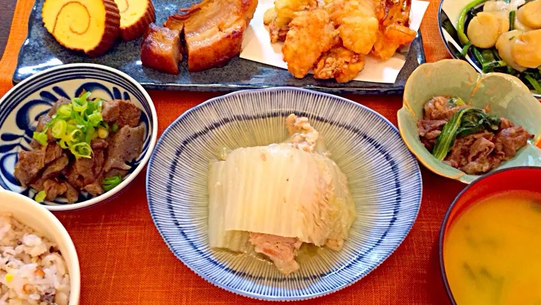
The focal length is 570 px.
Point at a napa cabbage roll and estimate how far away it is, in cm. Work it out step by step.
Position in the image: (279, 198)
Endpoints: (209, 211), (347, 185)
Size in the image = sqrt((347 - 209)^2 + (211 - 185)^2) = 140 px
Real size ≈ 8.6 cm
Depth = focal length * real size / size in the image = 570 * 8.6 / 140 = 35.0 cm
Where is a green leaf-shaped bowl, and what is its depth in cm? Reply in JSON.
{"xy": [474, 95], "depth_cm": 40.2}
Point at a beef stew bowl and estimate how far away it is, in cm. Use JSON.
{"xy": [69, 136], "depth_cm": 35.8}
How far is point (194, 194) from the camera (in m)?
0.367
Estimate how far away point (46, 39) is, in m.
0.447
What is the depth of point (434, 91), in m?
0.401
